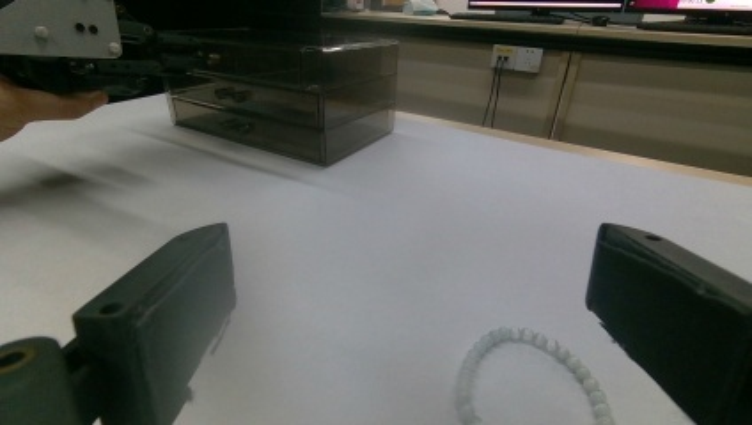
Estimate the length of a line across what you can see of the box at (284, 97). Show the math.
True size ≈ 25.7 cm
Edge pixels: (168, 90), (395, 104)
Size in pixels = sqrt((395 - 168)^2 + (104 - 90)^2) = 227 px
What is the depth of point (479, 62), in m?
1.443
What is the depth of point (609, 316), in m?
0.090
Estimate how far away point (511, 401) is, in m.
0.157
